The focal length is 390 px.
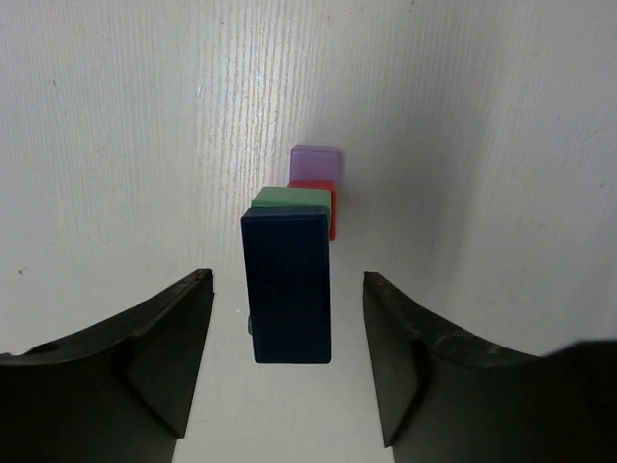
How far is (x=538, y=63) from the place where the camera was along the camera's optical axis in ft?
0.823

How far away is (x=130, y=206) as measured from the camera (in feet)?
0.948

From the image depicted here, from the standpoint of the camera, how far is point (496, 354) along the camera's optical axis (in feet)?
0.234

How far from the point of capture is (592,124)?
10.24 inches

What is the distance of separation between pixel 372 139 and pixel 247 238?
6.34 inches

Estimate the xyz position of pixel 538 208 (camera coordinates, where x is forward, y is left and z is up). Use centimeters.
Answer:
(27.7, -16.2, 1.6)

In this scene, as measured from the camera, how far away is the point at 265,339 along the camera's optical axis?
0.487 ft

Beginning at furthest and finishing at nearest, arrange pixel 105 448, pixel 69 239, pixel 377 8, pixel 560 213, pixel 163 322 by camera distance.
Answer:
pixel 69 239
pixel 560 213
pixel 377 8
pixel 163 322
pixel 105 448

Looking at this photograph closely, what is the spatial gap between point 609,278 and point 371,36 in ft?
0.805

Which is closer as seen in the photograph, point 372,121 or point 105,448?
point 105,448

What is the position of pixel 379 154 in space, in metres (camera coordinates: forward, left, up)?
(0.271, -0.049, 0.053)

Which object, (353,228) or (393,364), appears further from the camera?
(353,228)

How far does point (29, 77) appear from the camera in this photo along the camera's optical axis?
265 mm

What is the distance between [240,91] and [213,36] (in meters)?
0.038

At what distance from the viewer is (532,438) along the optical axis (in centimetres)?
4.7

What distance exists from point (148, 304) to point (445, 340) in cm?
7.6

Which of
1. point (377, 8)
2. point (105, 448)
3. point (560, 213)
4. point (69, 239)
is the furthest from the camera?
point (69, 239)

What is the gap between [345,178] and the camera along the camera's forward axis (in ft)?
0.908

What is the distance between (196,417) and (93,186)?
0.216m

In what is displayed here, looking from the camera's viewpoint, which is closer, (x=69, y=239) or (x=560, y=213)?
(x=560, y=213)

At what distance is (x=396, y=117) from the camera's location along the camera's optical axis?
0.264 meters

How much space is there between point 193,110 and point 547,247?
0.271 metres

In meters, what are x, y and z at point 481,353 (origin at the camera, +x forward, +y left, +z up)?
(0.072, -0.032, -0.022)
